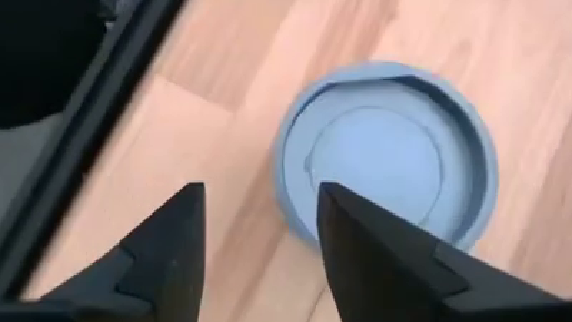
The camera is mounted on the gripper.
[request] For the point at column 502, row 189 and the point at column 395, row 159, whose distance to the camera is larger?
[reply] point at column 502, row 189
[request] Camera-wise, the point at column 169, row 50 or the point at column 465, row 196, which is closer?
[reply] point at column 465, row 196
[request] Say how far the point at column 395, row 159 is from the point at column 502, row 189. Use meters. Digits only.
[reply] 0.110
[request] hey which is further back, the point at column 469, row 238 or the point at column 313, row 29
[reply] point at column 313, row 29
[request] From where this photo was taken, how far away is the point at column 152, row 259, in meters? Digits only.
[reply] 0.066
